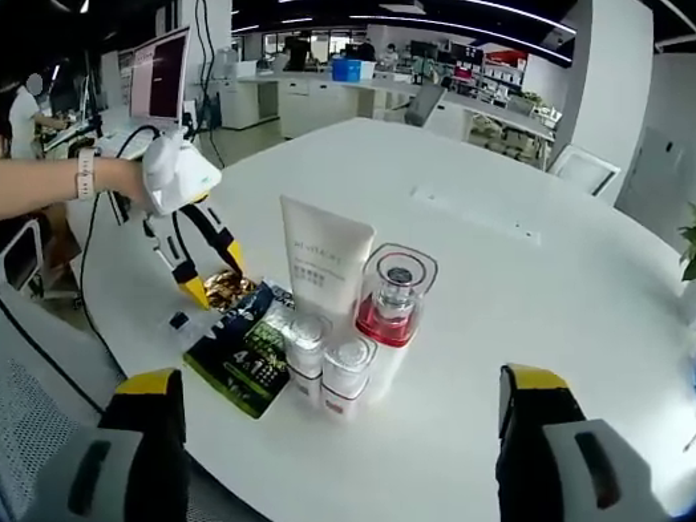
Prompt: Find the distance between the surface at (x=227, y=206) and the camera.
Response: 19.5 inches.

Prompt: Work out how far the surface at (x=298, y=215) is from the camera's viewpoint.
Response: 6.2 inches.

Prompt: From where this photo was taken, how far away is the surface at (x=223, y=466)?
Response: 7.1 inches.

Prompt: Give the depth of the surface at (x=339, y=247) relative to the camera.
Response: 6.1 inches.

Prompt: Say the depth of the surface at (x=347, y=284).
Response: 6.5 inches.

